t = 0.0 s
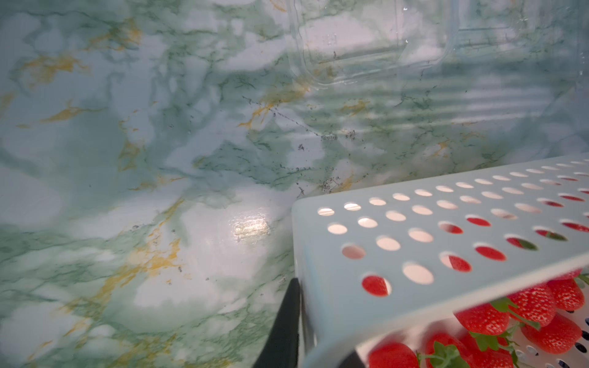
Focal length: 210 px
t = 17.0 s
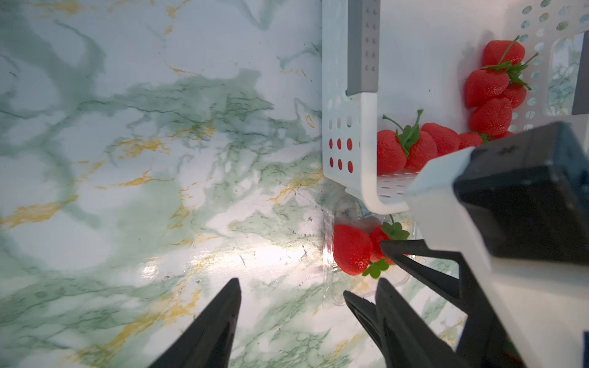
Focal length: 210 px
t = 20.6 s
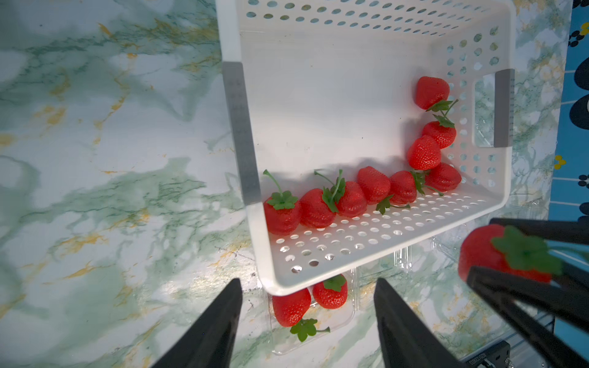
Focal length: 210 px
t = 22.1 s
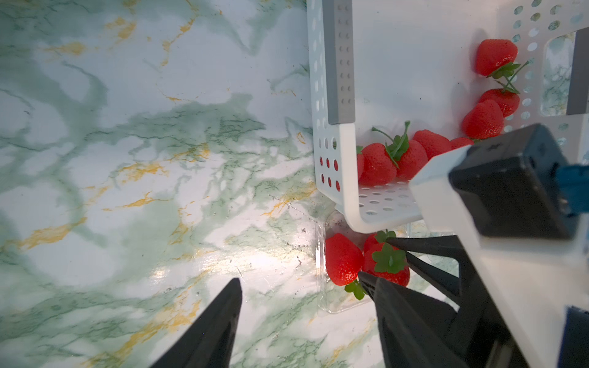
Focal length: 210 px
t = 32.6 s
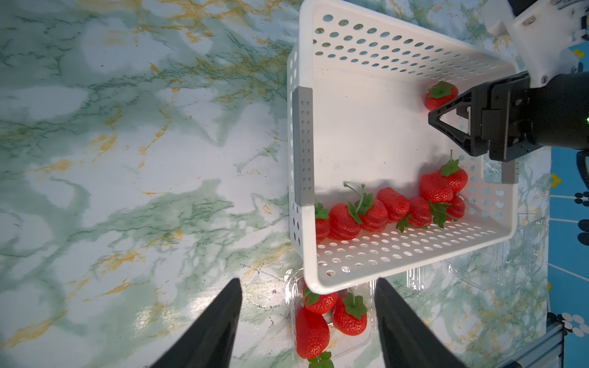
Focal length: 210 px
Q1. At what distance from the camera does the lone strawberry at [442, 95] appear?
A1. 28.1 centimetres

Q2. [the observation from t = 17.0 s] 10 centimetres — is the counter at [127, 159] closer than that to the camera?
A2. no

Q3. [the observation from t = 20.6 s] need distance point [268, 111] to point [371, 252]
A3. 15.7 centimetres

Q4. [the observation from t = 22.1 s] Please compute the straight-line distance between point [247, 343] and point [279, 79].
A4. 24.0 centimetres

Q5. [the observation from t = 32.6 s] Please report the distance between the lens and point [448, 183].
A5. 28.4 centimetres

